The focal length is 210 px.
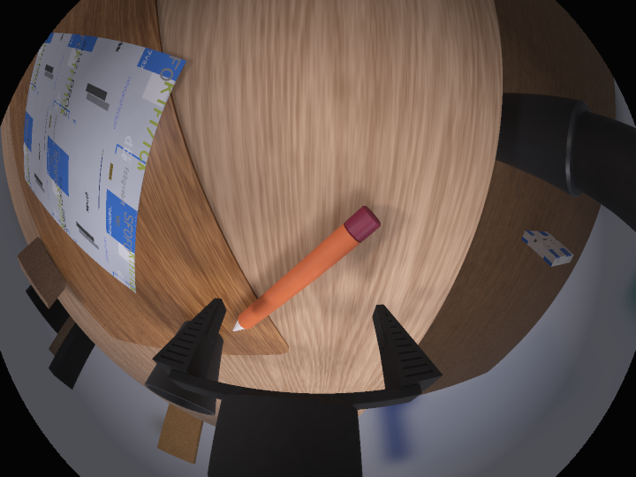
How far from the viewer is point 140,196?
0.340 feet

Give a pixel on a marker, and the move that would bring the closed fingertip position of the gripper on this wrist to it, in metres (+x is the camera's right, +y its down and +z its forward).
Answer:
[311,267], offset (0.009, -0.029, -0.010)

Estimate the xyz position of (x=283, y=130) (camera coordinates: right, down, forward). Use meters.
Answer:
(-0.017, -0.053, 0.092)

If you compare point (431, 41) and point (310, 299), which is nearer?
point (431, 41)

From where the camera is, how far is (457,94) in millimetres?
78

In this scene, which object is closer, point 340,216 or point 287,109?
point 287,109

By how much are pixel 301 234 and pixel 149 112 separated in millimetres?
121

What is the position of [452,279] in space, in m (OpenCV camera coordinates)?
(0.111, 0.034, 0.145)

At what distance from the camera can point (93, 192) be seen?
0.318ft

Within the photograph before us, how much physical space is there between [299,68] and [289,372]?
29.1 centimetres

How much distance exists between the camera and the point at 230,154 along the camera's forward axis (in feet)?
0.319

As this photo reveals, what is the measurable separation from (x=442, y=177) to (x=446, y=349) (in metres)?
2.852

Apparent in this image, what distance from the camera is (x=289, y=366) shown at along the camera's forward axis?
21.4cm

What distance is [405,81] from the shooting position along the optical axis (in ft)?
0.254

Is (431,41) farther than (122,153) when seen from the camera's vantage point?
No

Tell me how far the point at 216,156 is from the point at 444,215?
0.456 ft

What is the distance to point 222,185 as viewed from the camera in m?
0.106

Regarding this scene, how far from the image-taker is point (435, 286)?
148 mm
